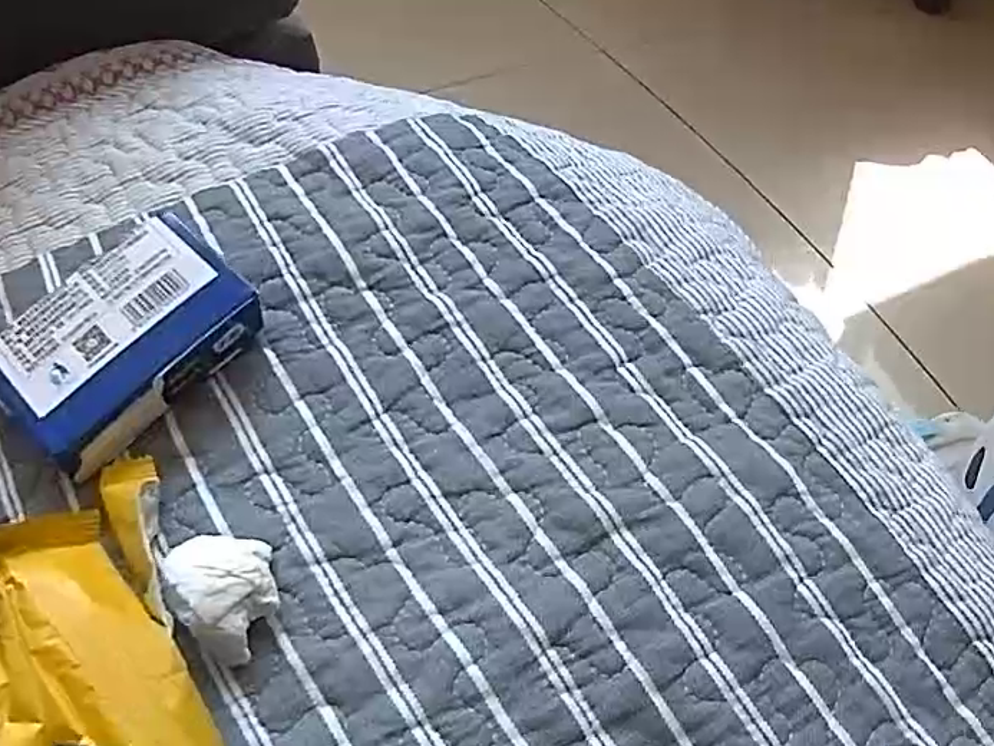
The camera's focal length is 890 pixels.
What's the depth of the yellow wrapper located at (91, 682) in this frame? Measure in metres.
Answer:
It's roughly 0.209 meters from the lens.
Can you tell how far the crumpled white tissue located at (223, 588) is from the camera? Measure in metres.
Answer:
Depth: 0.245 meters.
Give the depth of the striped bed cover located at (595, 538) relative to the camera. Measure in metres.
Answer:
The camera is 0.279 meters from the striped bed cover located at (595, 538).
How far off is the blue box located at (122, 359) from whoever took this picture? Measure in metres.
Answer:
That's 0.277 meters.
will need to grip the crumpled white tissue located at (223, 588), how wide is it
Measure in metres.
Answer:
Just about 0.033 meters.
